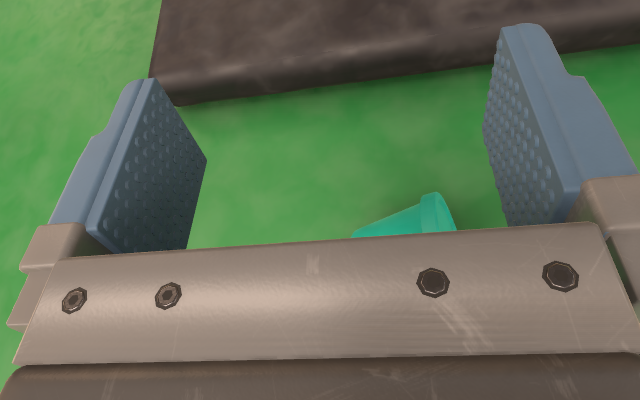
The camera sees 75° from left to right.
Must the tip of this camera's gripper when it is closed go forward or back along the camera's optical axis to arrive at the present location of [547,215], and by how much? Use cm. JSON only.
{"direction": "back", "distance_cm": 4.4}

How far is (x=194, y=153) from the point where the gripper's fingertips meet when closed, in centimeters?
4.8

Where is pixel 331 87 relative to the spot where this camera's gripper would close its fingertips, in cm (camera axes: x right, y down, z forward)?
(0.8, -7.6, 26.0)

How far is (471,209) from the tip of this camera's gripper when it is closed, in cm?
22.5

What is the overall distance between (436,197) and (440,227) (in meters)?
0.019

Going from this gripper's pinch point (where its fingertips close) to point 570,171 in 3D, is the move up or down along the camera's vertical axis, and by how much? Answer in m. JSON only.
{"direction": "down", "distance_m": 0.024}

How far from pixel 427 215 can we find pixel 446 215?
59 mm

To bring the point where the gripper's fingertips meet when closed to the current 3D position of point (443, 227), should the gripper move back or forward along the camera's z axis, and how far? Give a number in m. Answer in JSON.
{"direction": "forward", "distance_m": 0.123}

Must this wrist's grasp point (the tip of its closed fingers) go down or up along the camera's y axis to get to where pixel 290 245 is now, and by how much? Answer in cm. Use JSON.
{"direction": "down", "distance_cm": 3.7}

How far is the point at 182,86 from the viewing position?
382 mm

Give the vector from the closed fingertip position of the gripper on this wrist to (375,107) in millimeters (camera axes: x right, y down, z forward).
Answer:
(47, -53, 241)

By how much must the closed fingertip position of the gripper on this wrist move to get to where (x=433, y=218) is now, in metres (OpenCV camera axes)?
(0.059, 0.039, 0.097)

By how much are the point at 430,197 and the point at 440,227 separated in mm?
18

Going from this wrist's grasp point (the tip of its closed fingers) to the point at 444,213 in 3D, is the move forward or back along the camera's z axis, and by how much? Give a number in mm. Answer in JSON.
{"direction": "forward", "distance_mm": 147}

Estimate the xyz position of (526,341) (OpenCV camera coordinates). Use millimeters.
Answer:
(28, 19, 55)

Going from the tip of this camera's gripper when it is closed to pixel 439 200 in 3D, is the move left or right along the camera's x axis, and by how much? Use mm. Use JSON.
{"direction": "right", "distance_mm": 73}

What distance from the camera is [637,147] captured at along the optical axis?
0.302m

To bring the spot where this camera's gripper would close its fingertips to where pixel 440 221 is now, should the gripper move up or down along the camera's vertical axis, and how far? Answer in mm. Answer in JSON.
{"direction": "down", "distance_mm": 42}

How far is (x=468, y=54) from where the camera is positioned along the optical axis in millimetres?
330

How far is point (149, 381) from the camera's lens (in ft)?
0.200
